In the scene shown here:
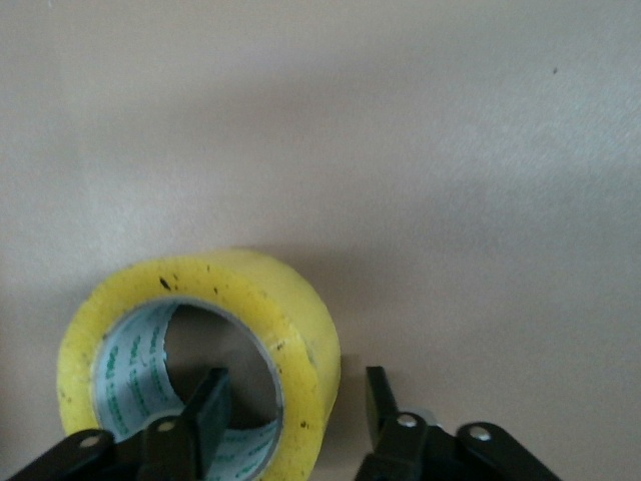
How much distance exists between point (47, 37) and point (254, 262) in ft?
0.51

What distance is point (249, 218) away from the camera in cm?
17.6

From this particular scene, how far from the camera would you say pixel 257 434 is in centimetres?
16.8

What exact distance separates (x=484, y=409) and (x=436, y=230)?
0.08 metres

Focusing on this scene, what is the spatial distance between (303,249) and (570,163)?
11.5 cm

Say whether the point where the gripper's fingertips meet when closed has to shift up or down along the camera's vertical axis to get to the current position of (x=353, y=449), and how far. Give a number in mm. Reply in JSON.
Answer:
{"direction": "down", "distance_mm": 35}

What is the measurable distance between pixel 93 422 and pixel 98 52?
0.16m

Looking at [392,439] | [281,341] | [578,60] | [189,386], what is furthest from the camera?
[189,386]

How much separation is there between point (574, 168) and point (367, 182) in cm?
8.3

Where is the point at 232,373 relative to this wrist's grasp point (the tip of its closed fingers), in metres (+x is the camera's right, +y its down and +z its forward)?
(-0.030, 0.000, 0.013)

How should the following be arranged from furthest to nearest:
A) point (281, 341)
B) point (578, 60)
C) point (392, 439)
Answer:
point (578, 60) > point (281, 341) > point (392, 439)

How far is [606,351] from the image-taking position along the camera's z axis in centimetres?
15.6

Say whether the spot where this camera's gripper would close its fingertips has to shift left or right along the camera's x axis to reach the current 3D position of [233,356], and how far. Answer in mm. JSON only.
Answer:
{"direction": "left", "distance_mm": 30}

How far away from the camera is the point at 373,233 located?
0.17 meters

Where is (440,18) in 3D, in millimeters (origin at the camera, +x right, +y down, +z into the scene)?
(48, -93, 159)

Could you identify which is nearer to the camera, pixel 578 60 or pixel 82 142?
pixel 578 60

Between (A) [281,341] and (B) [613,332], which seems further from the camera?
(B) [613,332]

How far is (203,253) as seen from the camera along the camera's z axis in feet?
0.58

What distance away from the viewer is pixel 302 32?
16.8 cm

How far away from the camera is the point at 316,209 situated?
17.2 cm

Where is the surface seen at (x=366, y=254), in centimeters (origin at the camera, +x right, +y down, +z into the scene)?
(1.9, 0.5, 17.0)

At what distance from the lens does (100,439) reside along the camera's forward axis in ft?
0.34

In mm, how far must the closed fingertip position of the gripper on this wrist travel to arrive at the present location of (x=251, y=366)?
24

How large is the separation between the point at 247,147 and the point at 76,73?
9.5 centimetres

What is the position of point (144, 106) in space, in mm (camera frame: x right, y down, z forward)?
(-84, -64, 181)

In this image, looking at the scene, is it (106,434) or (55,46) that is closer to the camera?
(106,434)

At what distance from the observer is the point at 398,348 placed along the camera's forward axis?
0.560 ft
